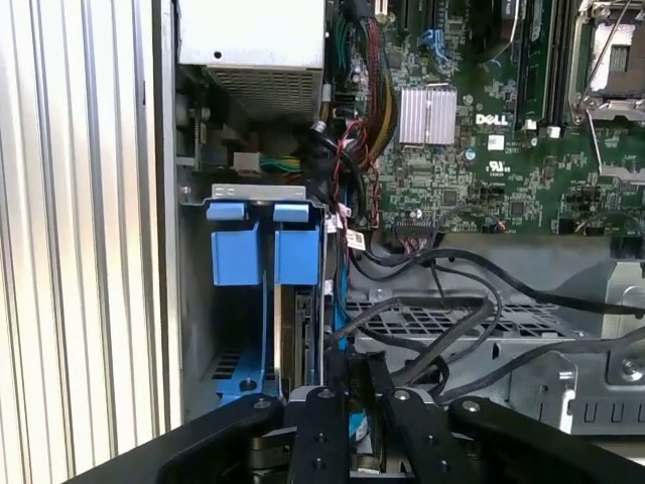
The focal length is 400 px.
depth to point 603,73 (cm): 31.9
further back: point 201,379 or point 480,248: point 480,248
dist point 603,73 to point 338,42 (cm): 22.1
